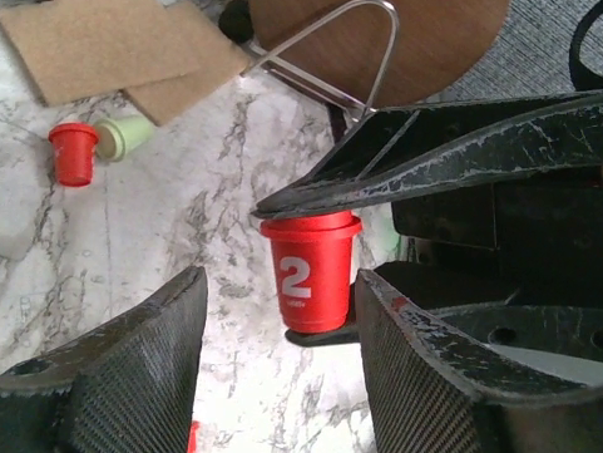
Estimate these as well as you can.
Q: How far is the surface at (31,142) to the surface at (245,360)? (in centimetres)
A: Around 23.9 cm.
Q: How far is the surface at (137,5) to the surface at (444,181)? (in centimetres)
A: Around 41.3 cm.
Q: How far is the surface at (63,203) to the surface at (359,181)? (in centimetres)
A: Around 28.0 cm.
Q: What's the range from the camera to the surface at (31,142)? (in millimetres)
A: Around 374 mm.
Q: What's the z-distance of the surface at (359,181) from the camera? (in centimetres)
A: Around 17.0 cm.
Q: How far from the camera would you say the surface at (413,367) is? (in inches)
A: Around 3.0 in.
